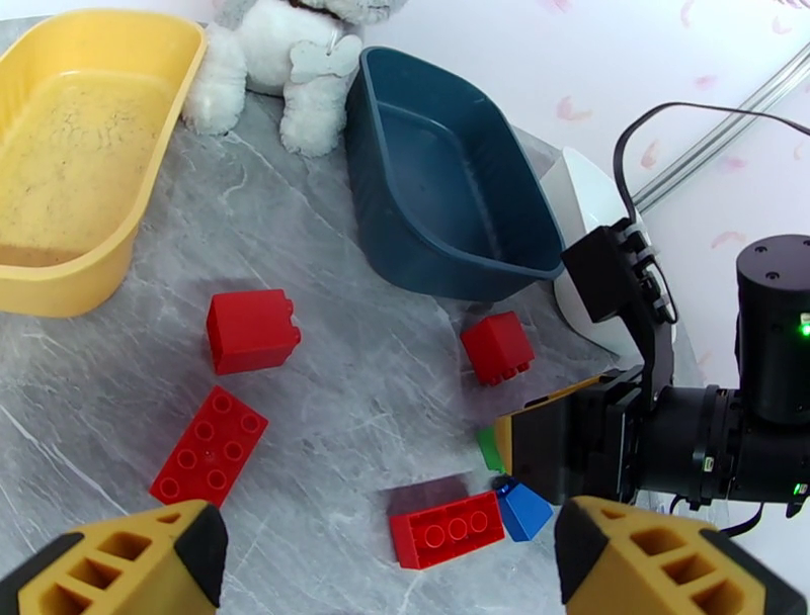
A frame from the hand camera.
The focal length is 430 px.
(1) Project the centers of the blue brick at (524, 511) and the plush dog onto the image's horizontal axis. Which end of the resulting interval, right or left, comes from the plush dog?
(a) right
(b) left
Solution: (b) left
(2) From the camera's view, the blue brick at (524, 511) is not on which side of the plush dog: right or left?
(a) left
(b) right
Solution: (a) left
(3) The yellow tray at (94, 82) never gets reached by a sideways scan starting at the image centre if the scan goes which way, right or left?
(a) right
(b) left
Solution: (a) right
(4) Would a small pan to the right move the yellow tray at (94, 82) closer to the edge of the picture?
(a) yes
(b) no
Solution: (a) yes
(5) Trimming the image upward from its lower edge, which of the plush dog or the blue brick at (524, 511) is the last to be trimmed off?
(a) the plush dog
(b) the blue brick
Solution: (a) the plush dog
